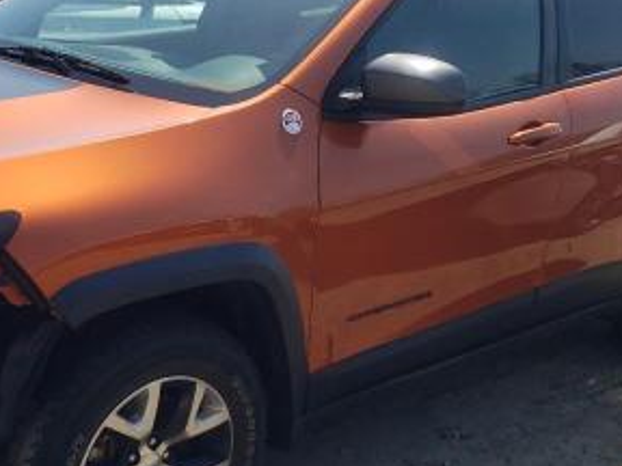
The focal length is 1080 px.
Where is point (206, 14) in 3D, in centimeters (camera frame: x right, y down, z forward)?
(-34, -71, 353)

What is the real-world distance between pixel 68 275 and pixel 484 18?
1883 millimetres

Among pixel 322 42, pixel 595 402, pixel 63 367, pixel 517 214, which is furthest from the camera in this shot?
pixel 595 402

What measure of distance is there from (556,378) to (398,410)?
879 mm

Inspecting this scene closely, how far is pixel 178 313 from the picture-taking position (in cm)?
293

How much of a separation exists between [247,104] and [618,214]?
76.6 inches

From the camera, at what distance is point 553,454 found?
419 centimetres

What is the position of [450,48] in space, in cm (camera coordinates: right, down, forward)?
(44, -60, 362)

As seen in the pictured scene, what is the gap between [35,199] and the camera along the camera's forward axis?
2.52 metres

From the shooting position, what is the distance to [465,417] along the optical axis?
441 centimetres

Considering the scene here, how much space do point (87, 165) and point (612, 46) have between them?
242 cm

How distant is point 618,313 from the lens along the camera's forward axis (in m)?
4.90

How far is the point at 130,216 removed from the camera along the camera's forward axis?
266 cm

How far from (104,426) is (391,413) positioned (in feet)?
6.07

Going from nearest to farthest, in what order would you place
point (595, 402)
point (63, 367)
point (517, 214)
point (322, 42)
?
point (63, 367), point (322, 42), point (517, 214), point (595, 402)

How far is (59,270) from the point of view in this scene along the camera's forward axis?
2516 mm

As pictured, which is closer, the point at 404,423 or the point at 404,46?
the point at 404,46

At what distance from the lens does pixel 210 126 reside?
115 inches

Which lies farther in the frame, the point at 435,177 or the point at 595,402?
the point at 595,402

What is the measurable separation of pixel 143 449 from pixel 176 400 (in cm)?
17

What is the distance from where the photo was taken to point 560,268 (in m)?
4.18

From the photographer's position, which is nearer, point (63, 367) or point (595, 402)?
point (63, 367)

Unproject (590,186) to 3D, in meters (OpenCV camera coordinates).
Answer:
(1.03, -0.17, 4.16)
